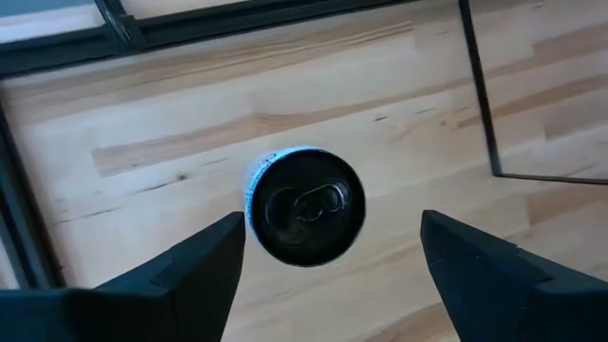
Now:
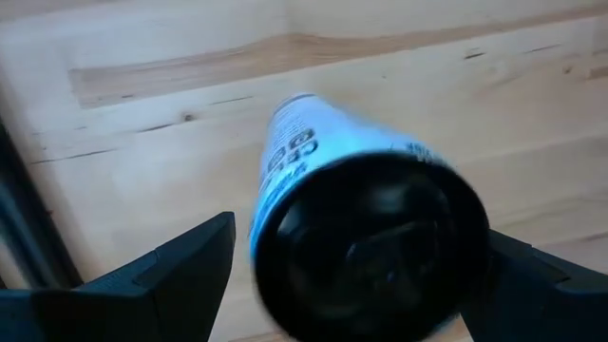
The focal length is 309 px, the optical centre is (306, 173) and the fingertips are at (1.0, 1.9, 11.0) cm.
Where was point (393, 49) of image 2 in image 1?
[324, 119]
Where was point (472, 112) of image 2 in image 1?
[386, 156]
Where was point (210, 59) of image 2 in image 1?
[198, 134]
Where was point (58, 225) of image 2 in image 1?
[67, 278]
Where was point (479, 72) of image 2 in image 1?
[385, 129]
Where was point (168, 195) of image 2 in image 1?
[164, 240]
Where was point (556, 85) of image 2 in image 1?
[437, 135]
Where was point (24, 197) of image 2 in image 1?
[45, 252]
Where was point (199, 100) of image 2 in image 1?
[190, 163]
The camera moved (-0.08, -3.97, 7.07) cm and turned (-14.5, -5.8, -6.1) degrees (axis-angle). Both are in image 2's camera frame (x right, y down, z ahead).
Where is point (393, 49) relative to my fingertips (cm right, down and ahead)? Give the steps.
In image 1: (324, 119)
Lens distortion: small
Without the rotation = (324, 119) rotated by (14.5, 5.8, 6.1) degrees = (369, 36)
Parallax in x = 369 - 393 = -24 px
Pixels from centre = 369 - 306 = 63 px
Depth = (focal length * move right - pixels from centre * move ahead) / parallax = (309 * (-0.08) - 63 * 7.07) / (-24) = (-24.72 - 445.41) / (-24) = -470.13 / (-24) = 19.6 cm
Right of the camera = (x - centre x) * depth / focal length = (393 - 306) * 19.6 / 309 = 5.5 cm
Down from the camera = (y - centre y) * depth / focal length = (49 - 173) * 19.6 / 309 = -7.9 cm
From the fingertips = (right, down, depth) - fingertips = (5.5, -7.9, 19.6) - (1.0, 1.9, 11.0) = (4.5, -9.8, 8.6) cm
If I closed now, would that point be between the fingertips? no
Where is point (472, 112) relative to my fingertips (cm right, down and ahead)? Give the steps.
In image 1: (386, 156)
Lens distortion: small
Without the rotation = (386, 156) rotated by (14.5, 5.8, 6.1) degrees = (431, 84)
Parallax in x = 431 - 472 = -41 px
Pixels from centre = 431 - 306 = 125 px
Depth = (focal length * move right - pixels from centre * move ahead) / parallax = (309 * (-0.08) - 125 * 7.07) / (-41) = (-24.72 - 883.75) / (-41) = -908.47 / (-41) = 22.2 cm
Right of the camera ≈ 12.1 cm
Down from the camera ≈ -4.5 cm
From the fingertips = (right, down, depth) - fingertips = (12.1, -4.5, 22.2) - (1.0, 1.9, 11.0) = (11.1, -6.4, 11.2) cm
If I closed now, would that point be between the fingertips? no
